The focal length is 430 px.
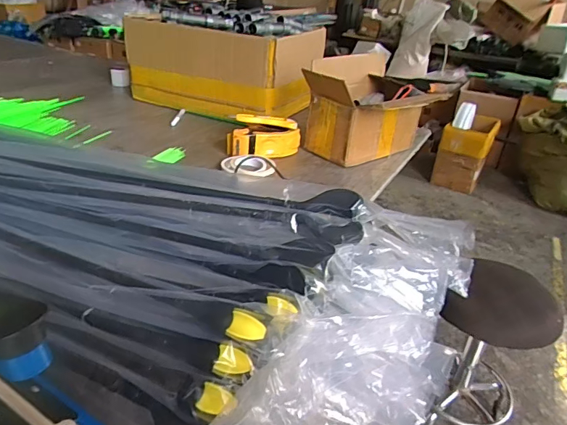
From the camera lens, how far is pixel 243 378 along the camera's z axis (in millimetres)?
383

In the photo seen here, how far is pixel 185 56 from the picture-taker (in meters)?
1.107

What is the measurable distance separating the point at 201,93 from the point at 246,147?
1.041ft

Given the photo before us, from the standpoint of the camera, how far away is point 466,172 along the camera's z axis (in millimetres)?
2288

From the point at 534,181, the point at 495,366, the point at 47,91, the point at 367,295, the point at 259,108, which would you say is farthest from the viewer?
the point at 534,181

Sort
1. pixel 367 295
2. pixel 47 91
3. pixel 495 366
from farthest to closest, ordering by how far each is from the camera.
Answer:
pixel 495 366 → pixel 47 91 → pixel 367 295

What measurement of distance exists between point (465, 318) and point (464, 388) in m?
0.319

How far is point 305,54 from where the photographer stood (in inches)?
45.18

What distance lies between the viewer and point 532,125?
224.1cm

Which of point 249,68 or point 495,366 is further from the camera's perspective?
point 495,366

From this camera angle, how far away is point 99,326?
43.4 cm

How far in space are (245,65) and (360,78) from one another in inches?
11.01

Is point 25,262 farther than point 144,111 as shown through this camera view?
No

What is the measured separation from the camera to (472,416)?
127.6cm

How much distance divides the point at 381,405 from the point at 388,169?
2.115 ft

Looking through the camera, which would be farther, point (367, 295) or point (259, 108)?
point (259, 108)

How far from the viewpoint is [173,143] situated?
1003 millimetres

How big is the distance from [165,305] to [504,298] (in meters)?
0.841

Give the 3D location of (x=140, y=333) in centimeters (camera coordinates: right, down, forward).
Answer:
(-14.2, 12.0, 43.0)

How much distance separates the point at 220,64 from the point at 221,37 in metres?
0.063

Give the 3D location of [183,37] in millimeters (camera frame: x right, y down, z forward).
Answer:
(-248, -436, 1082)

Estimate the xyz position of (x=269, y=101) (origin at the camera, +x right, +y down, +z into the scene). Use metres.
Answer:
(-0.035, -0.279, 1.089)

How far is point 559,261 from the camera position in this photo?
176.7 centimetres
